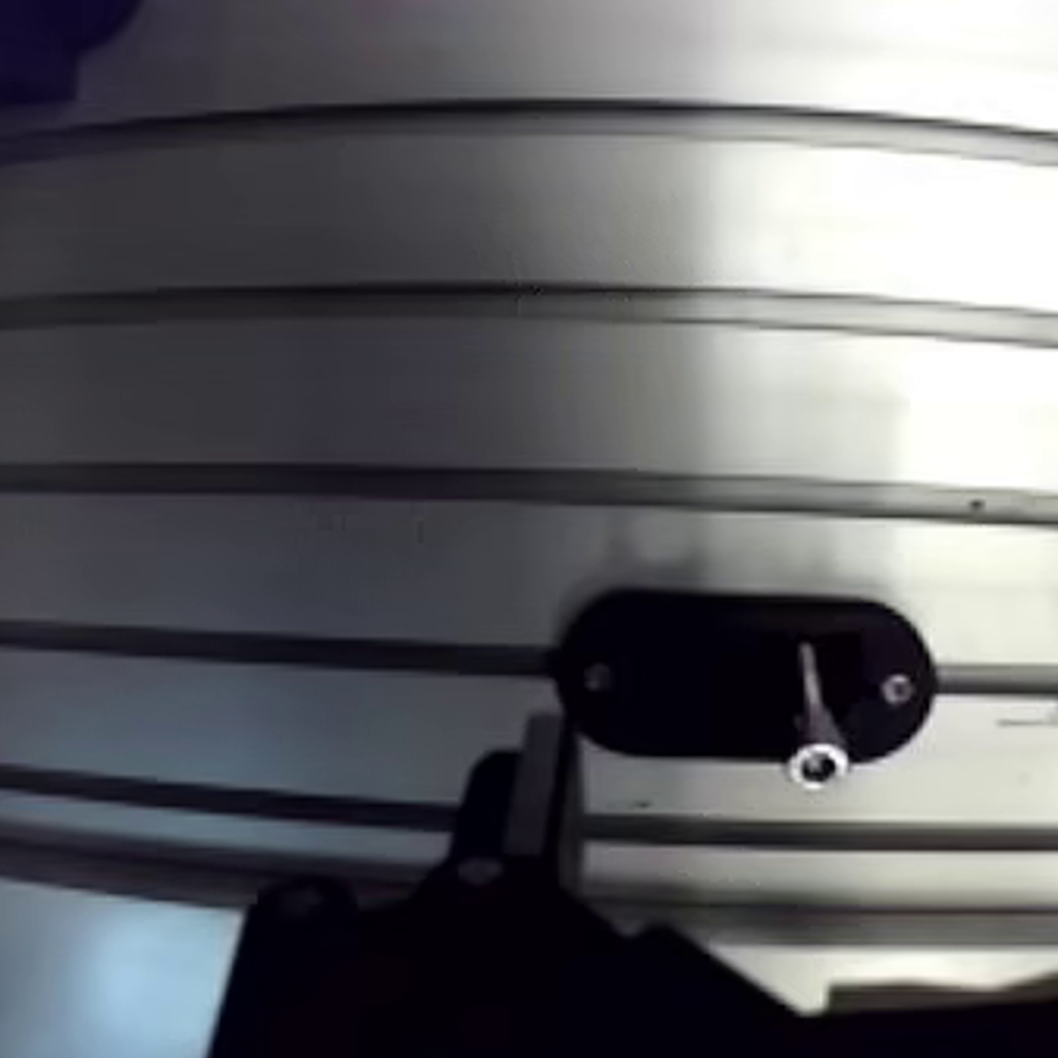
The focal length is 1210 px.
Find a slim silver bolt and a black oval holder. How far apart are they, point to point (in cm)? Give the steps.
Slim silver bolt: at (811, 720), depth ≈ 29.3 cm
Black oval holder: at (739, 673), depth ≈ 31.9 cm
Gap across the image ≈ 1.9 cm
Depth gap = 31.9 − 29.3 = 2.6 cm
Distance = √(gap across the image² + depth gap²) = √(1.9² + 2.6²) = 3.2 cm
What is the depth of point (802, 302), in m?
0.315
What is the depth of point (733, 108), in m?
0.298
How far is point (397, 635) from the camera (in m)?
0.336
